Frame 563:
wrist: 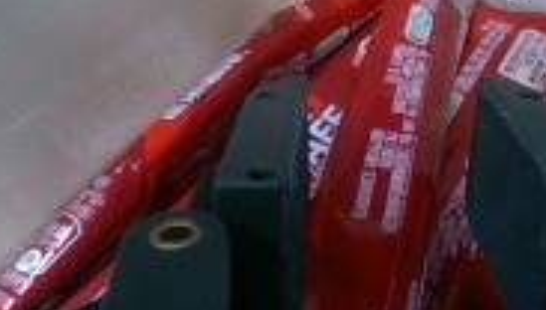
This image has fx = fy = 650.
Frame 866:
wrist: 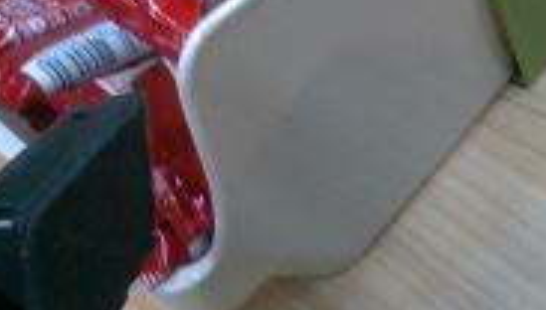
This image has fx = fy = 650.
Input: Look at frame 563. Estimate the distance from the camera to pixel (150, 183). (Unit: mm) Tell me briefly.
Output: Close to 123 mm.
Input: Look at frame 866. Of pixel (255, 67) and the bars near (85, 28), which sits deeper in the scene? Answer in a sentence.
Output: The more distant is the bars near (85, 28).
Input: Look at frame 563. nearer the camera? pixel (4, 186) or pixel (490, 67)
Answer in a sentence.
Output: Pretty sure it's pixel (4, 186).
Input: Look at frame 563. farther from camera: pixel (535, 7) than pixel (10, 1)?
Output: yes
